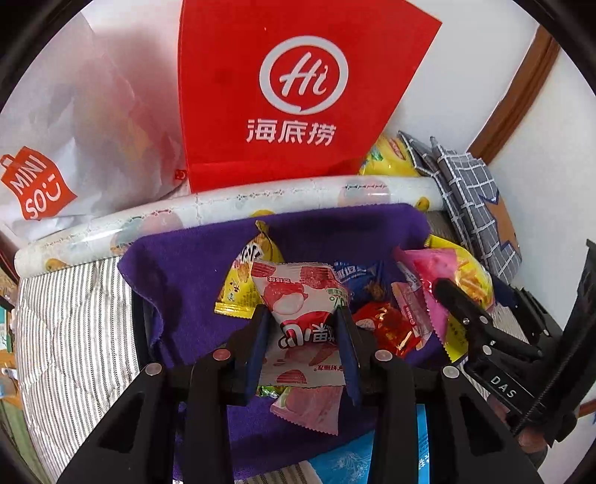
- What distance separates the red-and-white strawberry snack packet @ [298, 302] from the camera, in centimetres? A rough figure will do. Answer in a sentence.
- The z-distance from the camera to the red-and-white strawberry snack packet @ [298, 302] is 11cm.
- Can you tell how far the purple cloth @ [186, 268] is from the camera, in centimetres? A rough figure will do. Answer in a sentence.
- The purple cloth @ [186, 268] is at a depth of 20cm.
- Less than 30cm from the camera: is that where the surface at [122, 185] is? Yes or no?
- yes
